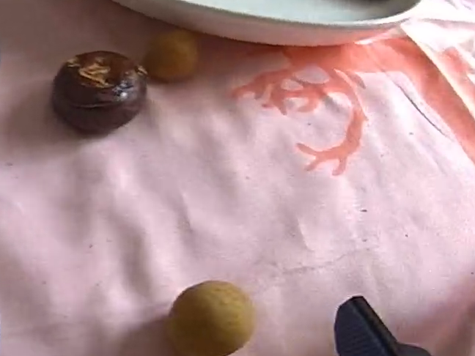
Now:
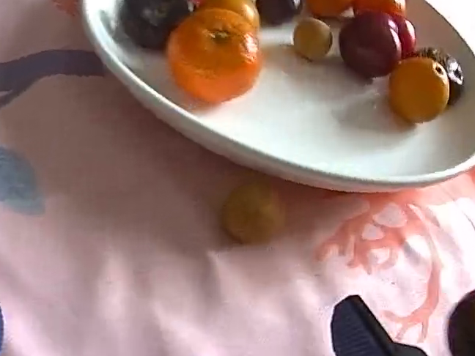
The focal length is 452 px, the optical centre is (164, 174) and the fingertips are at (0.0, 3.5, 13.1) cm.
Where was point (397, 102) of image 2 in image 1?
out of view
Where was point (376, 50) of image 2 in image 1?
out of view
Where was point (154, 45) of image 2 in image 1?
out of view
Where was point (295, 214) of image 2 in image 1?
[214, 65]
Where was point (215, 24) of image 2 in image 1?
out of view
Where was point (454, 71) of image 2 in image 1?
out of view
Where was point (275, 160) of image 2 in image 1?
[190, 10]
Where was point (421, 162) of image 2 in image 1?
[339, 19]
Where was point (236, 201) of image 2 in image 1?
[156, 45]
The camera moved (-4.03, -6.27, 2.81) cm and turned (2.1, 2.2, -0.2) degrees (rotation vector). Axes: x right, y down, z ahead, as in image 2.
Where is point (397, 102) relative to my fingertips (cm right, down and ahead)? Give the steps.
Same point in image 1: out of view, so can't triangulate
Estimated depth: about 22.0 cm
Right of the camera: about 12.6 cm
Down from the camera: about -3.9 cm
Offset = (right, down, depth) - fingertips = (12.6, -3.9, 22.0) - (0.0, 3.5, 13.1) = (12.6, -7.4, 8.9) cm
If I closed now, would that point be between the fingertips? no
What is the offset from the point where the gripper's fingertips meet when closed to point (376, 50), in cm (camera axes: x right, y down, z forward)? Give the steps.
Same point in image 1: out of view, so can't triangulate
Estimated depth: about 22.9 cm
Right of the camera: about 12.0 cm
Down from the camera: about -7.0 cm
Offset = (right, down, depth) - fingertips = (12.0, -7.0, 22.9) - (0.0, 3.5, 13.1) = (12.0, -10.5, 9.8) cm
If I closed now, would that point be between the fingertips? no
